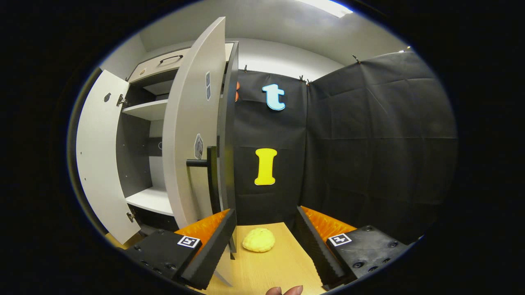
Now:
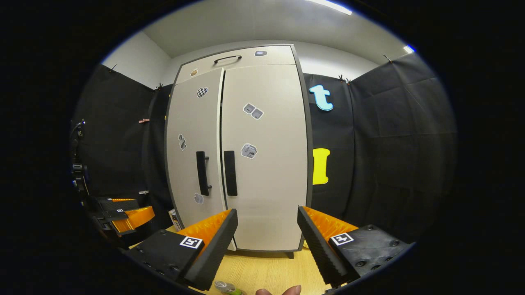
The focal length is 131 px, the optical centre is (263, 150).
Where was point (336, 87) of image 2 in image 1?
[293, 87]
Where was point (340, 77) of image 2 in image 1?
[300, 77]
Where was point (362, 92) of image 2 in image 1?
[319, 93]
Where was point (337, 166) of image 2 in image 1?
[285, 168]
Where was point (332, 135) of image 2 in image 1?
[281, 136]
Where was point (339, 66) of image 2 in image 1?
[302, 67]
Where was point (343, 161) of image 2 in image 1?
[292, 162]
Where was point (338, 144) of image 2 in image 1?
[286, 144]
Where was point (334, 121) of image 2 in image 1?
[284, 121]
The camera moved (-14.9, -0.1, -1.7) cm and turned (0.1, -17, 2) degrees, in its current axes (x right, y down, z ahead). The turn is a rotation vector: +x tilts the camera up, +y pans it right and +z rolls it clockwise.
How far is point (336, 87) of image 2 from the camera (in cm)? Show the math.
Match in image 1: (293, 87)
Lens distortion: too large to triangulate
Depth ≈ 108.3 cm
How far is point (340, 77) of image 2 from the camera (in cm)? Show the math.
Match in image 1: (300, 77)
Lens distortion: too large to triangulate
Depth ≈ 111.1 cm
